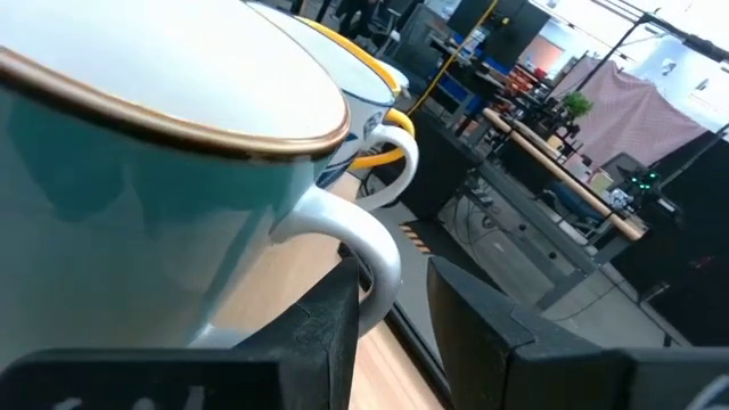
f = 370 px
What planar nudge makes the fingers point straight at the green mug at (171, 137) (inches)? Roughly is fine. Return JSON. Positive means right and up. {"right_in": -2, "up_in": 2}
What's the distance from my viewpoint to the green mug at (171, 137) (inches)? Roughly is fine. Return JSON. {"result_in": 2}
Would the gripper have to move left or right to meet the handle at (327, 215)? Return JSON. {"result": "left"}
